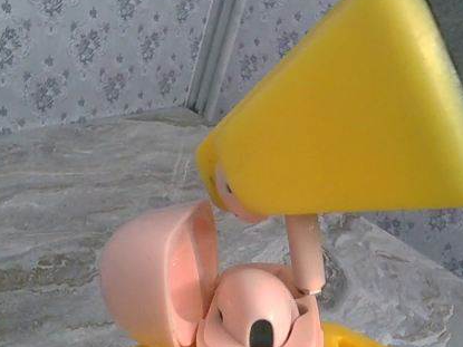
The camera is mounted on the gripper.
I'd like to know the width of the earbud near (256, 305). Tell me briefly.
Just about 1.2 centimetres.
